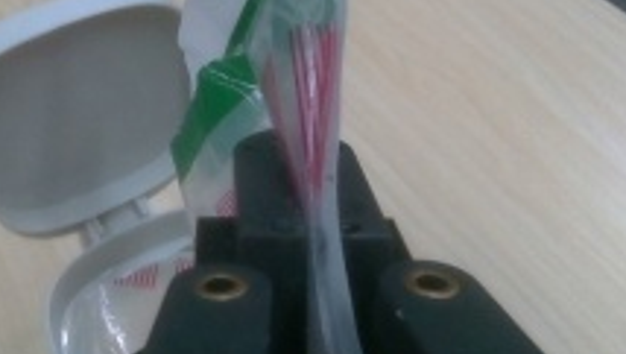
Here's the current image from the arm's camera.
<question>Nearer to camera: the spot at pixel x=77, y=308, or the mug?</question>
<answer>Can't see any mug.</answer>
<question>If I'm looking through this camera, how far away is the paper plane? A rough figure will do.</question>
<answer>Can't see any paper plane.</answer>
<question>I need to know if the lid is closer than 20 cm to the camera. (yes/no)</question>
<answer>Yes.</answer>
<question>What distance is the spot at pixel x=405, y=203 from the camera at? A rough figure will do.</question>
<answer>35 cm.</answer>
